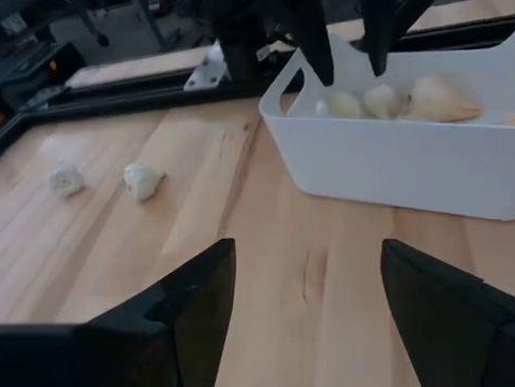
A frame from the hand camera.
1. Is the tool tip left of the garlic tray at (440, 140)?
yes
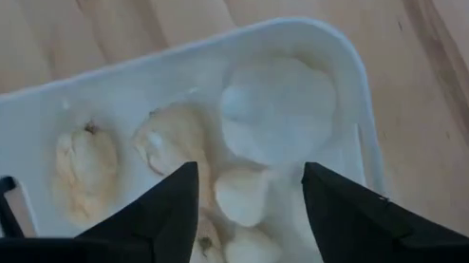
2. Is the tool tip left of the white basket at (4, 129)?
no
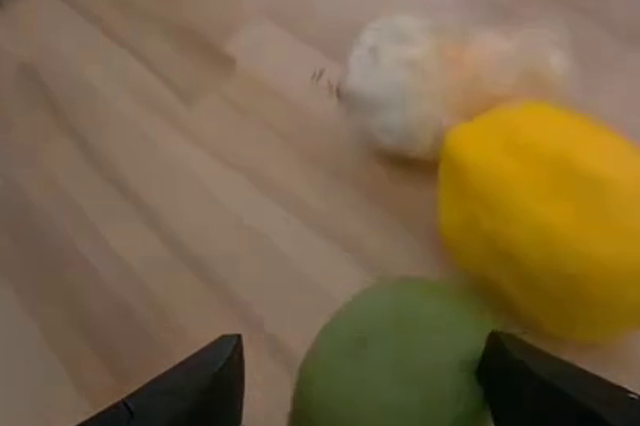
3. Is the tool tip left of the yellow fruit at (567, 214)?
yes
